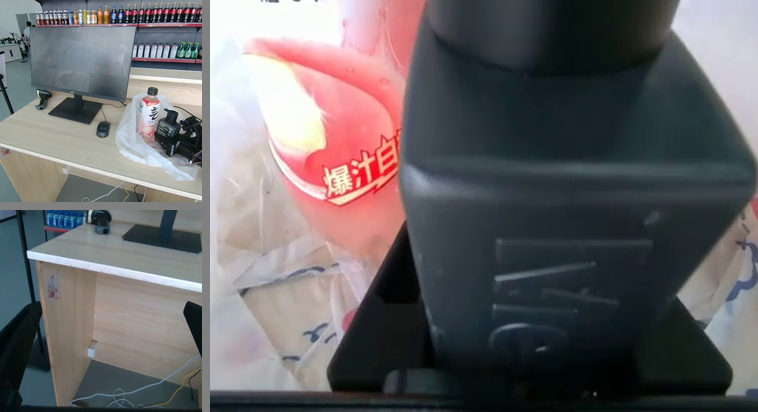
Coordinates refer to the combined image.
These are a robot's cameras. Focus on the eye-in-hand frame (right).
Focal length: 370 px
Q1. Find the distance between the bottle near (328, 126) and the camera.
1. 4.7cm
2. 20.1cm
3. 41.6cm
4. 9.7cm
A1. 4.

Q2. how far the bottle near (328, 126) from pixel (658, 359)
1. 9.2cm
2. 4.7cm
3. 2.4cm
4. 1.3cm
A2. 1.

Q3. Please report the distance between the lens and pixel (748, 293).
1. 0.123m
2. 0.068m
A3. 1.

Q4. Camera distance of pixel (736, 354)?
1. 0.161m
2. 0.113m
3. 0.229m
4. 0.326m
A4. 2.

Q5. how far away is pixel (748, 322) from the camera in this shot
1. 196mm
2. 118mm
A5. 2.

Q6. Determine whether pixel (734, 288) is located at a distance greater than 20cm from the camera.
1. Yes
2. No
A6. 2.

